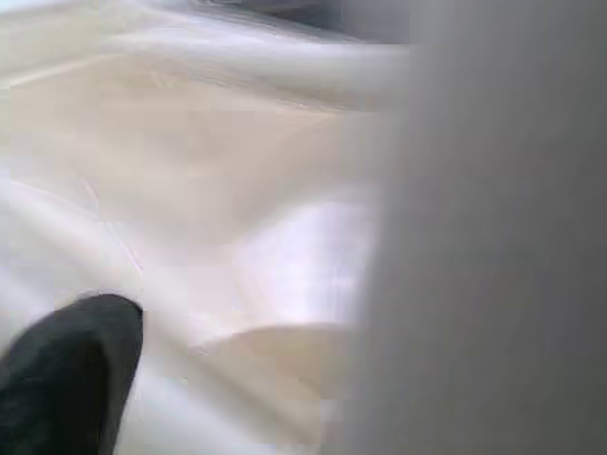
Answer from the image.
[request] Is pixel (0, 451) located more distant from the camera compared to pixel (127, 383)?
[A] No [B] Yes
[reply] [A]
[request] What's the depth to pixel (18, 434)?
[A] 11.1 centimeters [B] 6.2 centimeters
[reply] [B]
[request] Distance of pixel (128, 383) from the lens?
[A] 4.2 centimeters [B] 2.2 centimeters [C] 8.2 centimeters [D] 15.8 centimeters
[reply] [C]
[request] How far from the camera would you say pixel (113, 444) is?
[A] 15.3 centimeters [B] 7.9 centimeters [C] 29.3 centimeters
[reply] [B]
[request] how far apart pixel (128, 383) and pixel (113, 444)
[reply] 0.9 centimeters.
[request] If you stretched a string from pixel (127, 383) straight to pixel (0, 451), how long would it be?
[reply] 2.2 centimeters.
